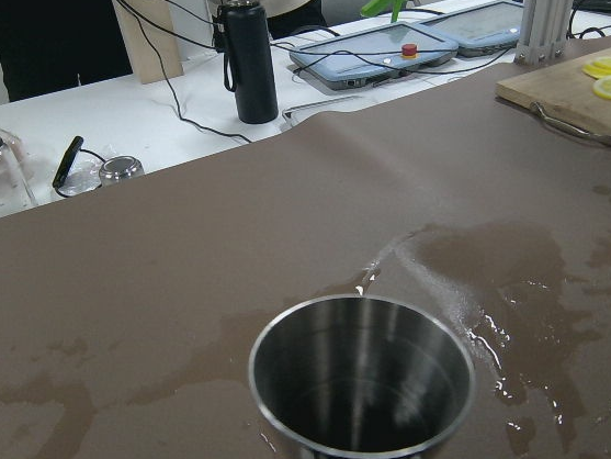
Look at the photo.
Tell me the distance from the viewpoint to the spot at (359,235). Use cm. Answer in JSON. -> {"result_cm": 43.2}
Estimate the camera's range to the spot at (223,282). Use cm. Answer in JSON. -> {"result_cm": 39.7}
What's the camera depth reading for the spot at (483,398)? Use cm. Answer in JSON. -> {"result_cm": 29.7}
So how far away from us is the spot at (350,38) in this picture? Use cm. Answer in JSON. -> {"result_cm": 112.6}
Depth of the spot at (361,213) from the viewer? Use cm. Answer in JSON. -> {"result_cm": 45.7}
